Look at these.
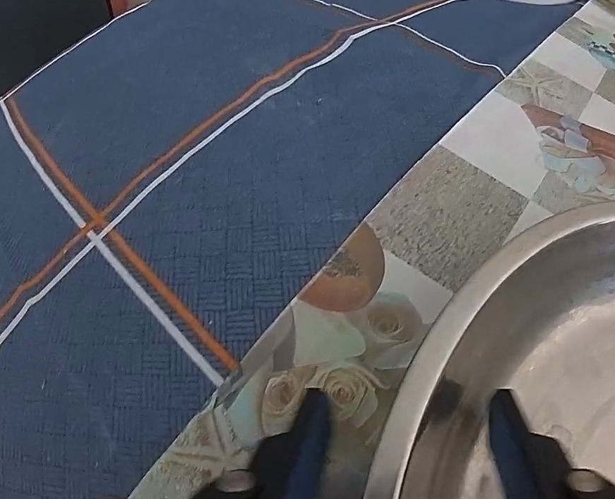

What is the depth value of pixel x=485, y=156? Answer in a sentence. I'd say 18.1 cm.
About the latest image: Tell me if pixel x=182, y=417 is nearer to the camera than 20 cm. yes
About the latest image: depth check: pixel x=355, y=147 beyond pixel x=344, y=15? no
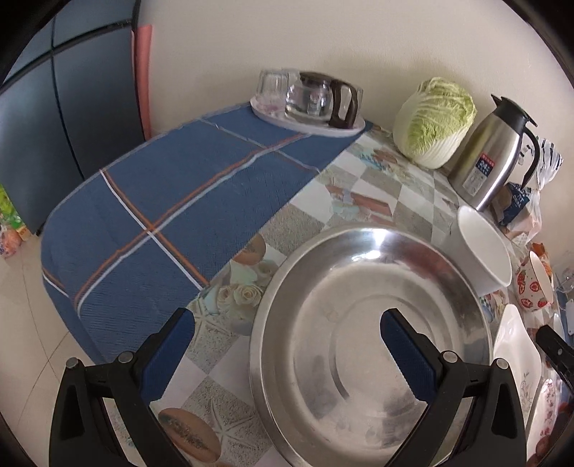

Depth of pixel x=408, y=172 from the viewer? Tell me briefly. Approximately 35.7 cm.
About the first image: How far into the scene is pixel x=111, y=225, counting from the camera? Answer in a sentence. The camera is 17.2 cm from pixel x=111, y=225.
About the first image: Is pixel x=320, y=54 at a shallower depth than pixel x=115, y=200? no
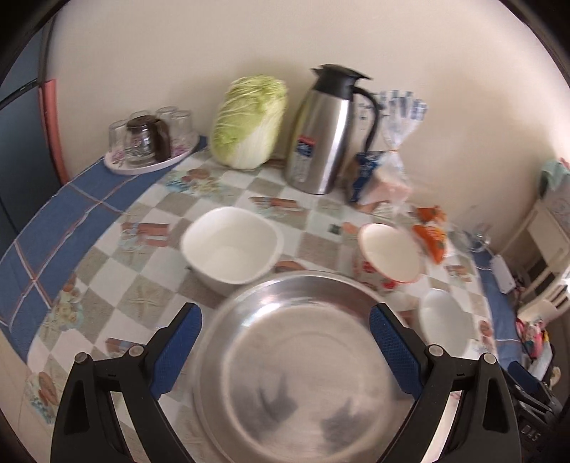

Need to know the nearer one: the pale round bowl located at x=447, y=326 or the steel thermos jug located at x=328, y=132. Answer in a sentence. I'd say the pale round bowl.
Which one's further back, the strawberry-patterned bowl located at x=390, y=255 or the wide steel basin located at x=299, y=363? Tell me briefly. The strawberry-patterned bowl, I'd say.
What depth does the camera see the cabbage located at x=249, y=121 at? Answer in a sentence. I'd estimate 35.6 cm.
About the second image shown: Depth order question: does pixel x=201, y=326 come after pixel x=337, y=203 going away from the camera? no
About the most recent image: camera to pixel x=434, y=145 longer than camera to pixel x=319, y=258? yes
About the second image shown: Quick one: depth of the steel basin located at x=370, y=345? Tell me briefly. Depth: 16.1 cm.
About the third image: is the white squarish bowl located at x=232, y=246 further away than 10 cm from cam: yes
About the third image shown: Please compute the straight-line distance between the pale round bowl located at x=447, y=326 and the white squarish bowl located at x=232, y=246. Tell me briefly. roughly 36.3 cm
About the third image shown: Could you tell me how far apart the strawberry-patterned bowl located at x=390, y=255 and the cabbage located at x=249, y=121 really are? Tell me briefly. Close to 34.6 cm.
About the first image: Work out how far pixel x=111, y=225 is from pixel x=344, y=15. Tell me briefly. Around 20.3 cm.
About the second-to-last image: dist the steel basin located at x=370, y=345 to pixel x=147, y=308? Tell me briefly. Somewhere around 18.7 cm.
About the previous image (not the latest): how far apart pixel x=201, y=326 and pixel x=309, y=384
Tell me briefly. Roughly 9.2 cm in a straight line.
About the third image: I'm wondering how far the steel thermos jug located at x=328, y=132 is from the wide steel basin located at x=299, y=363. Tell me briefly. About 37.9 cm, straight-line.
